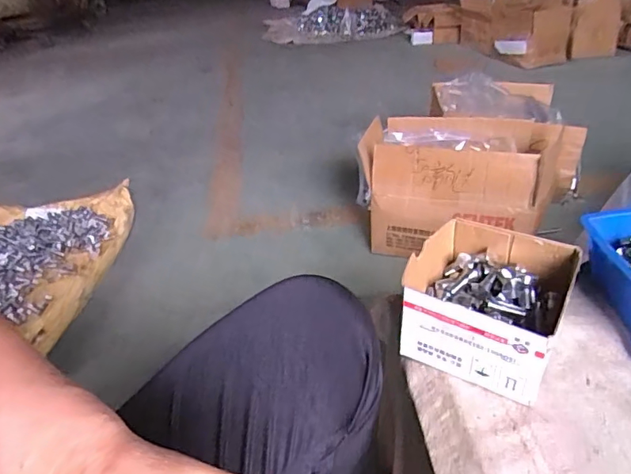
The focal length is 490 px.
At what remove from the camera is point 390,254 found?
1217 mm

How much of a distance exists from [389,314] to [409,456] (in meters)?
0.161

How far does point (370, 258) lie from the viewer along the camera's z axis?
1246mm

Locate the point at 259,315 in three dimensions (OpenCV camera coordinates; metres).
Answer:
(-0.046, 0.064, 0.403)

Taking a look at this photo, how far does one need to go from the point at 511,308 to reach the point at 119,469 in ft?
1.225

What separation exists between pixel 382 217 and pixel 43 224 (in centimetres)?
99.8

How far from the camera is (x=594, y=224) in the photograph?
53.7cm

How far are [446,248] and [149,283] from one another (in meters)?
0.834

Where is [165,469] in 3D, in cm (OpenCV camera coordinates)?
(-6.7, 10.4, 22.2)

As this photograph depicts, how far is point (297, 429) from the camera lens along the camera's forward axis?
14.35 inches

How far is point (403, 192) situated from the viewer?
43.45 inches

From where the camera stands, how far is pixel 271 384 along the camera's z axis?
36.7 centimetres

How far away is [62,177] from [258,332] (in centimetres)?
210.3

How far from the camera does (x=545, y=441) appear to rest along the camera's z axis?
40.1cm

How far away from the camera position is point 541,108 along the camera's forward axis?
1.261 m

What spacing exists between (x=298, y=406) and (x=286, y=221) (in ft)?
3.558

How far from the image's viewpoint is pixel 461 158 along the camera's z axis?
1.027 meters

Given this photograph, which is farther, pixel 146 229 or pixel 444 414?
pixel 146 229

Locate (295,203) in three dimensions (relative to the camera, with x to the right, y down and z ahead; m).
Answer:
(-0.066, -0.113, 1.651)

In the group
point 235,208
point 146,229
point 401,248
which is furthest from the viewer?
point 235,208

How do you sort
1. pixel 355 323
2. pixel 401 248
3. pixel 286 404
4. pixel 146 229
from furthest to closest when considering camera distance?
pixel 146 229
pixel 401 248
pixel 355 323
pixel 286 404

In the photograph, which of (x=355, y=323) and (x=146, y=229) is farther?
(x=146, y=229)

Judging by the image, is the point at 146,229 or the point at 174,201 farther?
the point at 174,201
